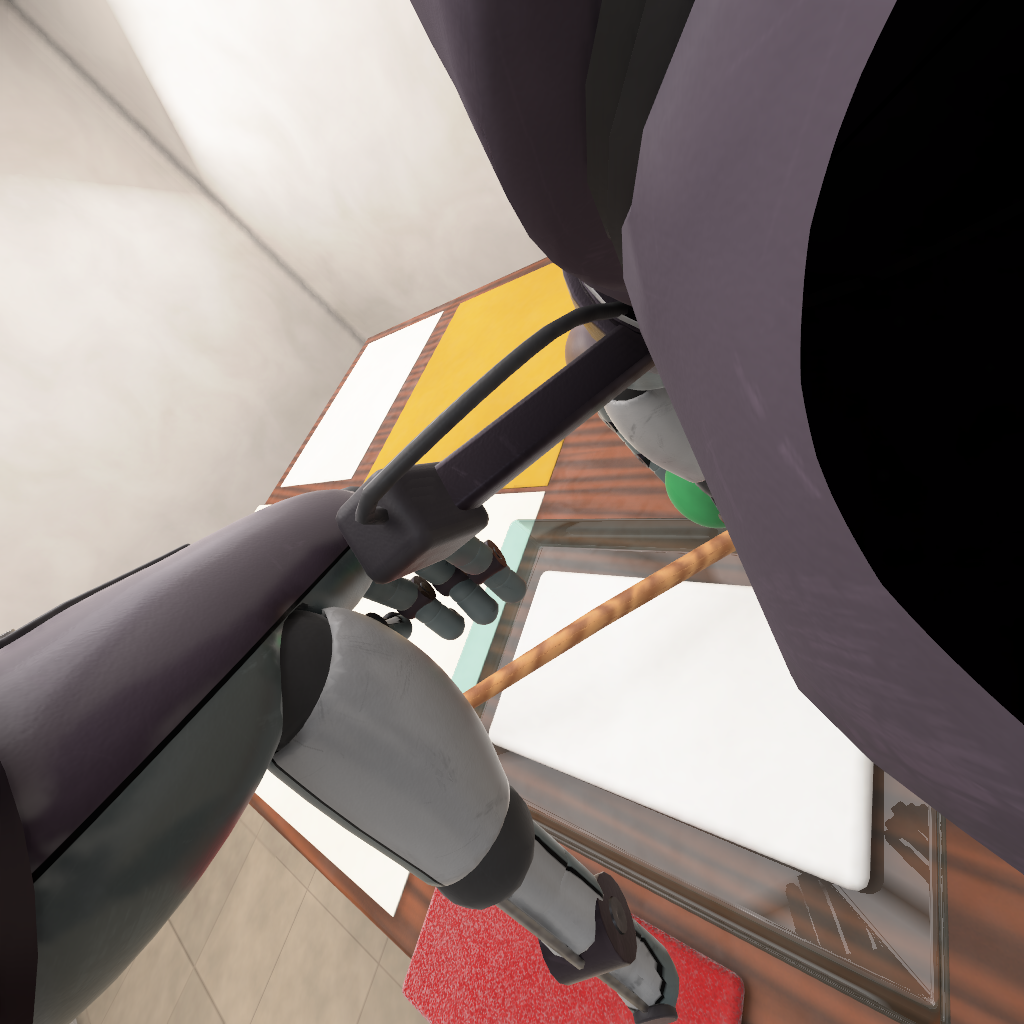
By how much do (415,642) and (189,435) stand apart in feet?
7.160

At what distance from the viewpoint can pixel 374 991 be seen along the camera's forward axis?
4.134ft

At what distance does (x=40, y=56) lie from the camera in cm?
196.0

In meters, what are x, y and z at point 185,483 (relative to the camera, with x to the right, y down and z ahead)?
(-1.553, -0.136, 2.312)

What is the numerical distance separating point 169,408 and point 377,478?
274.0 centimetres

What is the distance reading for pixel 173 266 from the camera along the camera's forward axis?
2291mm

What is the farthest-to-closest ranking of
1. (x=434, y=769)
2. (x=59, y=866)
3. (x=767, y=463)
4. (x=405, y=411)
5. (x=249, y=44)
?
1. (x=249, y=44)
2. (x=405, y=411)
3. (x=434, y=769)
4. (x=59, y=866)
5. (x=767, y=463)

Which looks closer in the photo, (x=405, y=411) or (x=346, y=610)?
(x=346, y=610)

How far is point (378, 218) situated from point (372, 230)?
8.5cm

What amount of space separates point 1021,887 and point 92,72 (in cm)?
342.0

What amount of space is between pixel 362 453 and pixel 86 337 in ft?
5.687

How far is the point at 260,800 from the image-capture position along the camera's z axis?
0.772 metres

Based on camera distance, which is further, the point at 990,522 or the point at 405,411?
the point at 405,411

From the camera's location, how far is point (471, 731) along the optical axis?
9.0 cm

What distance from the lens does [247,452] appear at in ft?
8.276

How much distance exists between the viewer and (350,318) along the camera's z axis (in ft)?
9.472

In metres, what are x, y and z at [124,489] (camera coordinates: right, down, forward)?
(-1.705, -0.099, 2.138)

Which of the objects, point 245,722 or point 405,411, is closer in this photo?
point 245,722

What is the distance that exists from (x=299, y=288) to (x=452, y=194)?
4.020 ft

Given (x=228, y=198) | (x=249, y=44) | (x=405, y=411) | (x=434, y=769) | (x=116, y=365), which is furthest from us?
(x=228, y=198)

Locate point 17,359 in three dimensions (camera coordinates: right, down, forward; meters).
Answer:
(-1.929, -0.595, 1.896)

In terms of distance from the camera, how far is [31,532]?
1.917 meters

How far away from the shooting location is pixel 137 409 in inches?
85.75
